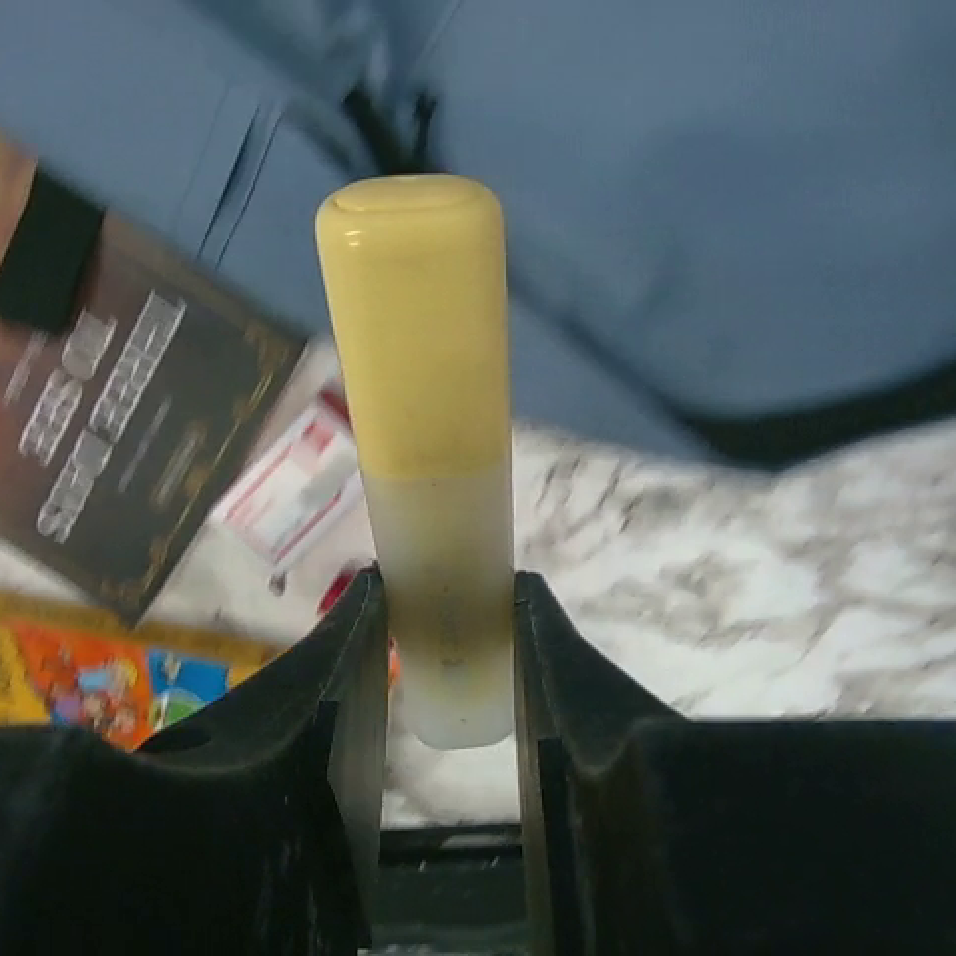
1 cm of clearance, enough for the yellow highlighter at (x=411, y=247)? No
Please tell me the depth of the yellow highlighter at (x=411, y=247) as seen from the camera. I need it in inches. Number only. 4.0
